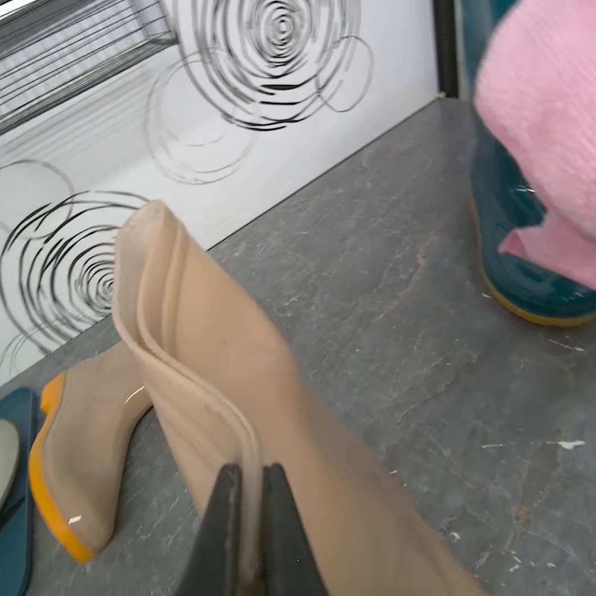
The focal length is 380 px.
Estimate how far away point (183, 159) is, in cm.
64.7
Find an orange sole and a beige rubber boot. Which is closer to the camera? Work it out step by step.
Orange sole: at (56, 522), depth ≈ 31.8 cm
Beige rubber boot: at (94, 401), depth ≈ 43.1 cm
Comparison: 31.8 < 43.1
Answer: orange sole
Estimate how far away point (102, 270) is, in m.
0.667
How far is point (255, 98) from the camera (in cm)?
65.1
